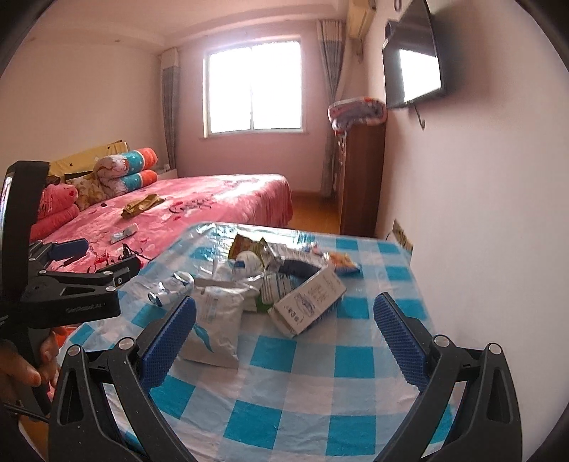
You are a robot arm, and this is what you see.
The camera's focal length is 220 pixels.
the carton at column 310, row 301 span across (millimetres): 56
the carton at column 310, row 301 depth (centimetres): 31.7
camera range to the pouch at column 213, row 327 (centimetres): 27.5
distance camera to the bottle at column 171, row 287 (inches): 14.0
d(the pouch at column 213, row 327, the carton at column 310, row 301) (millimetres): 146
